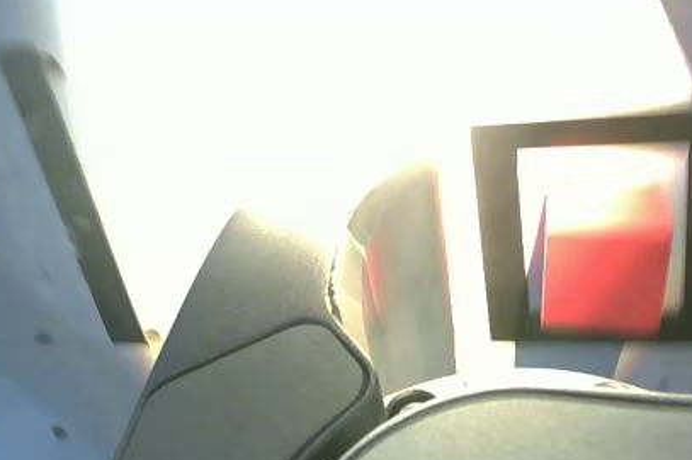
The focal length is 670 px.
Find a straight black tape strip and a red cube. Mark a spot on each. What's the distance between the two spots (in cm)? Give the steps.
Straight black tape strip: at (68, 189), depth ≈ 29.3 cm
Red cube: at (611, 260), depth ≈ 22.5 cm
Gap across the image ≈ 22.4 cm
Depth gap = 29.3 - 22.5 = 6.8 cm
Straight-line distance = √(gap across the image² + depth gap²) = √(22.4² + 6.8²) = 23.4 cm
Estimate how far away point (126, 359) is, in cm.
33.1
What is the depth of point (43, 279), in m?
0.32
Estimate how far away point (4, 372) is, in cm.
35.2
